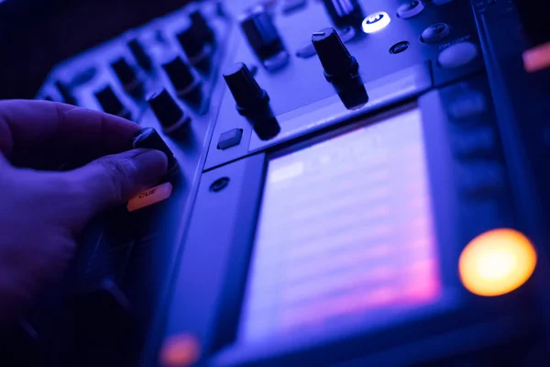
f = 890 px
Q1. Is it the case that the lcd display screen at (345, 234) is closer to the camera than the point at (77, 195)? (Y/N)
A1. Y

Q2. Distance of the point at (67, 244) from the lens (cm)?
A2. 39.8 cm, roughly.

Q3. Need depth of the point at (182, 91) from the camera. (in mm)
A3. Roughly 513 mm from the viewpoint.

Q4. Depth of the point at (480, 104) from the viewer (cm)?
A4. Roughly 35.6 cm from the viewpoint.

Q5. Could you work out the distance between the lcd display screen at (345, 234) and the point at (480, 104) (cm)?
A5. I get 7.6 cm.

